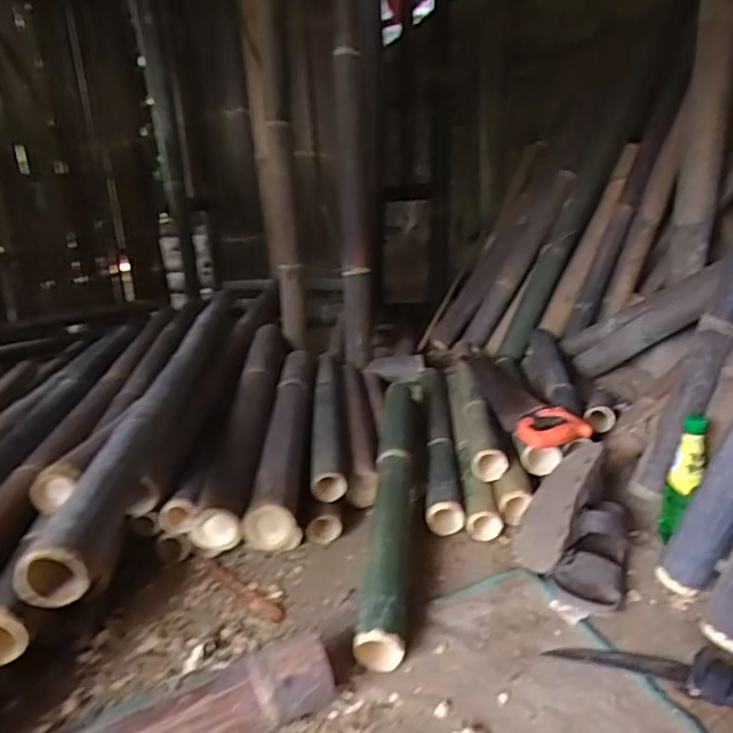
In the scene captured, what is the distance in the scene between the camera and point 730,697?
0.681 m

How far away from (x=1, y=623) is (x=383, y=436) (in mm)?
749

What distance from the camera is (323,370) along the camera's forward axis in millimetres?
1486

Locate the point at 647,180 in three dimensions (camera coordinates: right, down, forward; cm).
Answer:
(71.3, -47.3, 154.1)

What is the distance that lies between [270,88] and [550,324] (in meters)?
1.169

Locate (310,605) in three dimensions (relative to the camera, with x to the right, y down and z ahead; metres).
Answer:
(-0.081, 0.349, 0.883)

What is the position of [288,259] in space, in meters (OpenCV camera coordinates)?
(-0.220, -0.302, 1.713)

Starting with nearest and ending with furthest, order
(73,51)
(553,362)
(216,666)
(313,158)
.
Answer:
(216,666), (553,362), (73,51), (313,158)

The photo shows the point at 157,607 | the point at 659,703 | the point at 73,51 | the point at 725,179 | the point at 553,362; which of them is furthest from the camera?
the point at 73,51

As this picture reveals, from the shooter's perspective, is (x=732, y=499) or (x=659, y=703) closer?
(x=659, y=703)

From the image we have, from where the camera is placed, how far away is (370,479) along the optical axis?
1085 mm

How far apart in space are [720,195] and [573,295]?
16.58 inches

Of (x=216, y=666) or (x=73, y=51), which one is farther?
(x=73, y=51)

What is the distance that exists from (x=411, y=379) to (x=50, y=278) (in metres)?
1.431

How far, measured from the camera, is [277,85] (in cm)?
193.6

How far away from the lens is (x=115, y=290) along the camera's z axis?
2.244 meters

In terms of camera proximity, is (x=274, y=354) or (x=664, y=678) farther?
(x=274, y=354)

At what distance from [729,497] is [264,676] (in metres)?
0.628

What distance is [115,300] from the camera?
2267mm

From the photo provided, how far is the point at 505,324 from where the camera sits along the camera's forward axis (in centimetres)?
167.1

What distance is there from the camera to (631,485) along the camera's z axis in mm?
1073

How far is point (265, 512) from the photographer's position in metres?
0.893

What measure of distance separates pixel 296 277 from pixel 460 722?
110.2 cm
